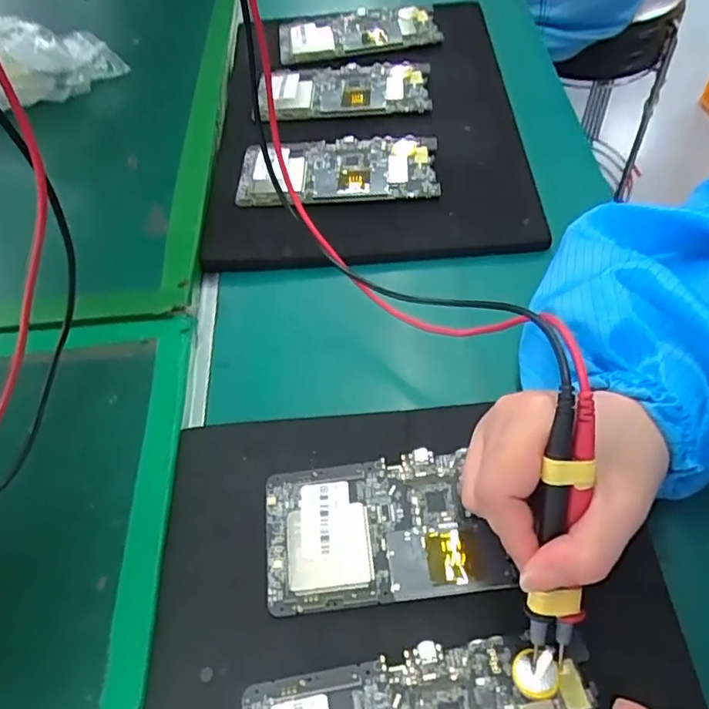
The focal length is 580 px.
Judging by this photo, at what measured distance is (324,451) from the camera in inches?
13.08

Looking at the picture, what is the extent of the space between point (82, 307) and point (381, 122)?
0.944 ft

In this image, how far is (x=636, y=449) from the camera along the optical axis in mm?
248

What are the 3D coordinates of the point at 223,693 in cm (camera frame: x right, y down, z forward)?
(-6.0, 15.6, 26.5)

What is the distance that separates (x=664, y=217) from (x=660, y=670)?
24.5 centimetres

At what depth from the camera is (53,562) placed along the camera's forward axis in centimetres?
30.3

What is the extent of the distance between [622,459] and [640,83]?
1.060 m

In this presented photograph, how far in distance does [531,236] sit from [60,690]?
0.384 m

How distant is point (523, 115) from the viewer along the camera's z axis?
54.3cm

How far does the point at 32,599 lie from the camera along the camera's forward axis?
0.294 metres

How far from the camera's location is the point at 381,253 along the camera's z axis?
0.419m

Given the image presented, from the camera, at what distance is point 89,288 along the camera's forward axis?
40.4cm

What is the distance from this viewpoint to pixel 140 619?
285 millimetres

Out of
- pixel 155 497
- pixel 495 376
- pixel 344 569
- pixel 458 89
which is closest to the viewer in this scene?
pixel 344 569

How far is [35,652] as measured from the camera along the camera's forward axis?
280 millimetres

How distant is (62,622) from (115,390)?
0.132 m

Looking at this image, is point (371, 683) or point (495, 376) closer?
point (371, 683)

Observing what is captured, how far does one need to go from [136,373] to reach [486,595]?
9.57 inches

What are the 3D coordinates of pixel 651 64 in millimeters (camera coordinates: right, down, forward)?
(518, -506, 1006)

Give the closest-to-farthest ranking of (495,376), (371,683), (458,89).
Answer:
(371,683) < (495,376) < (458,89)

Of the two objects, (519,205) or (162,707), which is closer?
(162,707)

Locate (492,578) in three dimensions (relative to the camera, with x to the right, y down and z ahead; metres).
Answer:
(0.067, 0.108, 0.279)

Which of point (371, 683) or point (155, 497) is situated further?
point (155, 497)
